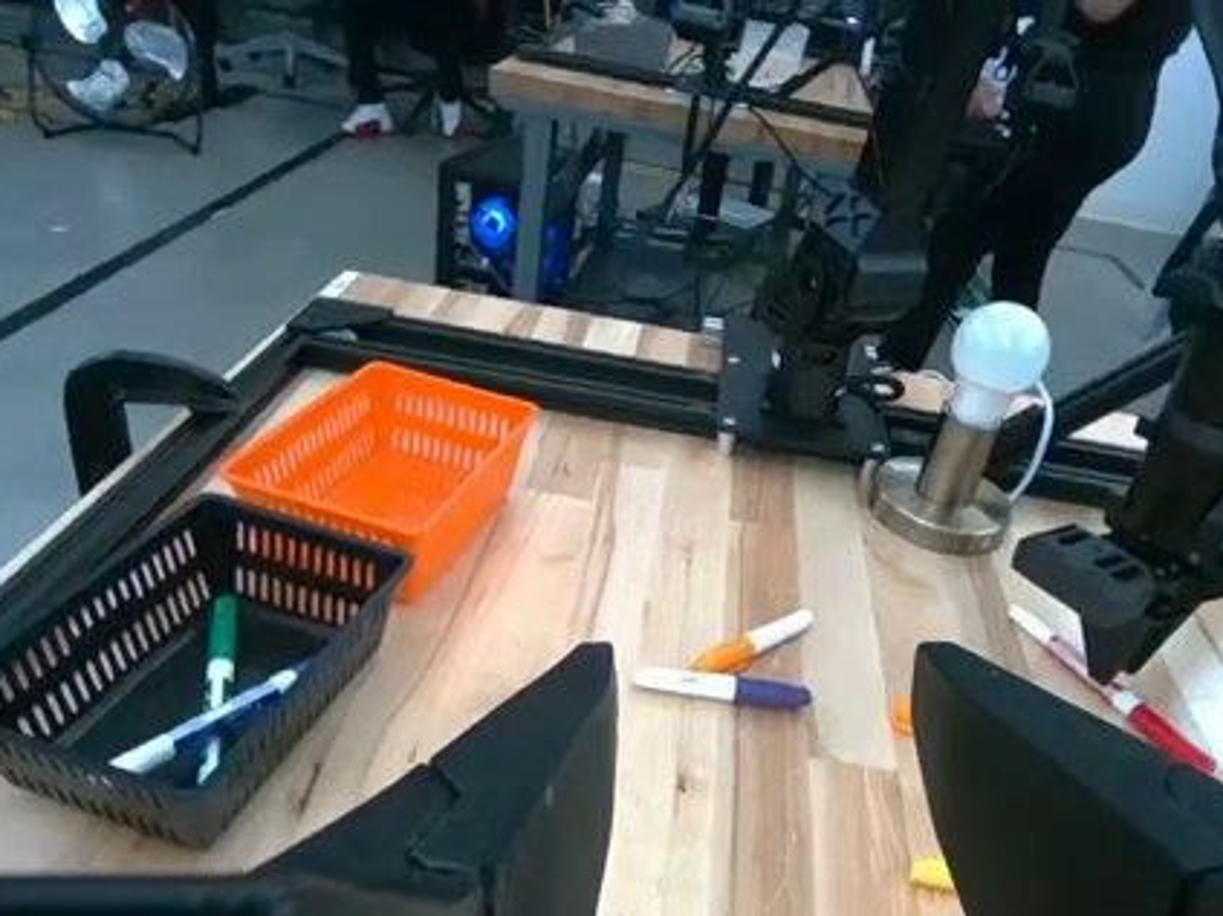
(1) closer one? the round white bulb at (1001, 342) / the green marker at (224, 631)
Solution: The green marker
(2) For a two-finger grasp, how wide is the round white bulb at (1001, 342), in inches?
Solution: Around 2.1 in
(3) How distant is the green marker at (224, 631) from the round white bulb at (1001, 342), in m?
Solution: Around 0.451 m
